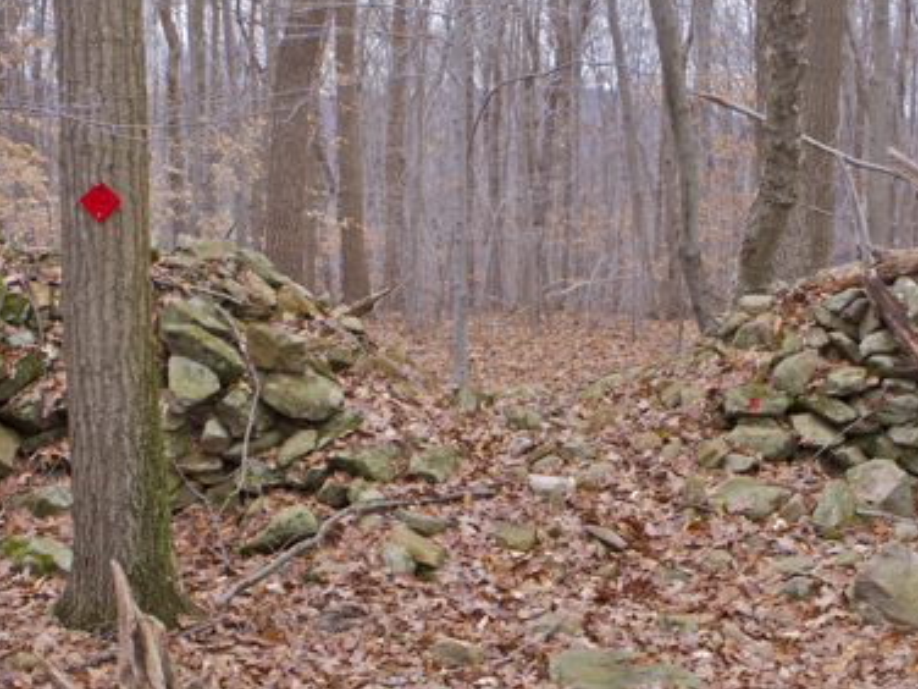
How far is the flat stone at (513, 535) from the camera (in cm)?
571.9
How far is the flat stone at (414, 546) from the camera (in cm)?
546.9
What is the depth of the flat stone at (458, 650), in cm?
436.7
